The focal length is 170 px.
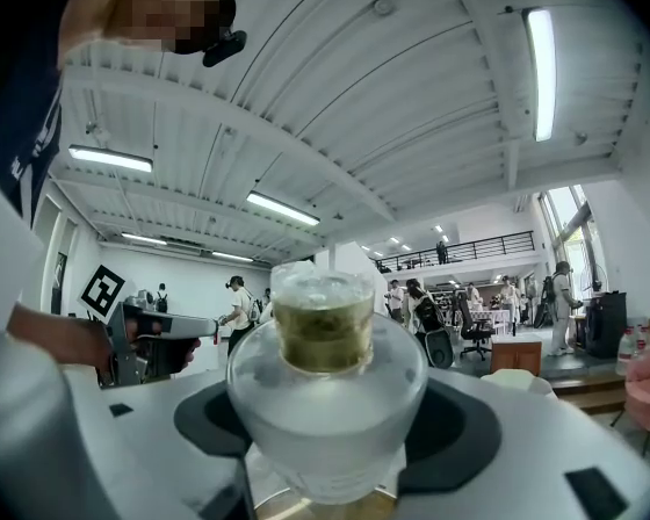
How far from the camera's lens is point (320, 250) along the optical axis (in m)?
4.576

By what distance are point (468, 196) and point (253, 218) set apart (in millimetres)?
3758

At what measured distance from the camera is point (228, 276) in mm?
5258

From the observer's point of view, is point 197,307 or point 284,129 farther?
point 197,307

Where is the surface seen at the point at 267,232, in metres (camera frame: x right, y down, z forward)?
(-1.402, -0.677, 4.174)

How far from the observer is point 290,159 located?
2.021m

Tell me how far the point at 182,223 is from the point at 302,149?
3527 mm

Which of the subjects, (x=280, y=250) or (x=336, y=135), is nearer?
(x=336, y=135)

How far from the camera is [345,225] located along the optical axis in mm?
3796

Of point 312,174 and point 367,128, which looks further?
point 312,174

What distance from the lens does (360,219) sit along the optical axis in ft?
11.489

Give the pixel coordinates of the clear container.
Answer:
[324,382]

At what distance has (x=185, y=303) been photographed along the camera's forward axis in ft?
14.225

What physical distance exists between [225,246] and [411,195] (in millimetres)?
4642

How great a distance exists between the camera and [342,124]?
1.547 m

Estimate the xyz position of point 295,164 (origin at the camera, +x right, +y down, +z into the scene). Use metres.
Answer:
(-0.379, -1.227, 2.098)

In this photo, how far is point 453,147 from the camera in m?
1.581

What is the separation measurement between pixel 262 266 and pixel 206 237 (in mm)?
2111
